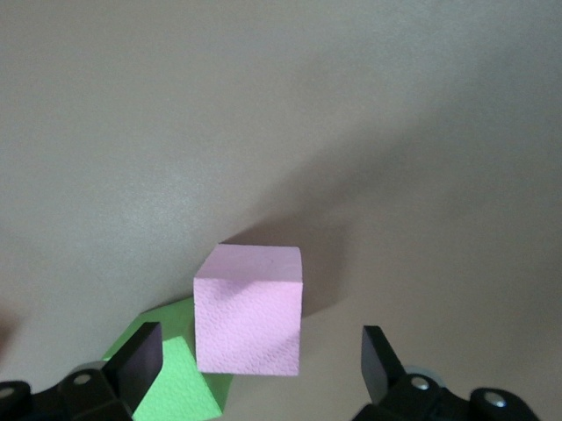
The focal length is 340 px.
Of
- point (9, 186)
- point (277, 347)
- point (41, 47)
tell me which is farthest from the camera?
point (9, 186)

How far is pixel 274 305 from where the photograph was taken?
188 millimetres

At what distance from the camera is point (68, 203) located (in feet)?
0.81

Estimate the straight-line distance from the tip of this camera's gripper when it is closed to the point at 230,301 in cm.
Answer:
3.4

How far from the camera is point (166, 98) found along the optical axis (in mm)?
226

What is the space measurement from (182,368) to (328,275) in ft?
0.38

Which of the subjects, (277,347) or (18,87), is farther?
(18,87)

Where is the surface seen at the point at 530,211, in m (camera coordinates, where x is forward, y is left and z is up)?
(0.233, -0.170, 0.002)

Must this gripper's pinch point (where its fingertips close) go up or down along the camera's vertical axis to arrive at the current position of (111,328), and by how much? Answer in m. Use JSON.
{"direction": "down", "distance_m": 0.029}

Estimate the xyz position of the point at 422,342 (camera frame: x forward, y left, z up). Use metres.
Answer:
(0.259, -0.106, -0.098)

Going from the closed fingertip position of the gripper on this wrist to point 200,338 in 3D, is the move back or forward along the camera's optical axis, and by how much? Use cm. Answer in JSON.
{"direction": "forward", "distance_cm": 3.0}

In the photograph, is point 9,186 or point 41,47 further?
point 9,186

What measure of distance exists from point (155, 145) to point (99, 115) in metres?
0.04

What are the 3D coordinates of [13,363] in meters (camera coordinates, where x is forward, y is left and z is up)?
(0.281, 0.225, -0.124)

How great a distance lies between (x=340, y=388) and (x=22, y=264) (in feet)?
0.88

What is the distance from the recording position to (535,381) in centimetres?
26.2

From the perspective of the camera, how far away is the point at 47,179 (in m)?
0.24

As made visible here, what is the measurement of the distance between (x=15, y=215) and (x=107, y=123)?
103 millimetres

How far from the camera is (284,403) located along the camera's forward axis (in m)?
0.28

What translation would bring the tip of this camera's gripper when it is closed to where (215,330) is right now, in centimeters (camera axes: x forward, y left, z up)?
(2.9, 2.9, -0.4)

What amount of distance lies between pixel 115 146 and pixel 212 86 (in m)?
0.08

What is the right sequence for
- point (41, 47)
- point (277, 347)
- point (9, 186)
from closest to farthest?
1. point (277, 347)
2. point (41, 47)
3. point (9, 186)

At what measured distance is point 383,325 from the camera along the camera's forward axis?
0.26m

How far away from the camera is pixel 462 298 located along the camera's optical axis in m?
0.25

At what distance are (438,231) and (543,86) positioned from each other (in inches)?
4.37

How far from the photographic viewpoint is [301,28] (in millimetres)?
212
